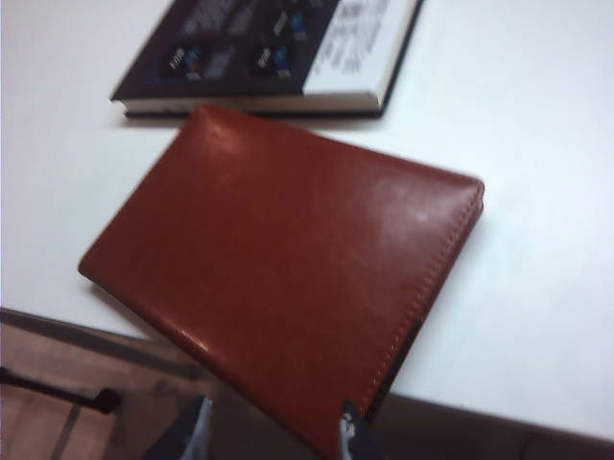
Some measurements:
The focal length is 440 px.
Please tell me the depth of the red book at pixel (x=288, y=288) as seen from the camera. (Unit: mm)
223
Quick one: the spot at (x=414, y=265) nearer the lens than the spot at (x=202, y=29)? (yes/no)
Yes
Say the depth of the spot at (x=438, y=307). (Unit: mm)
212
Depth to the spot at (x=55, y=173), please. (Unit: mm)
398
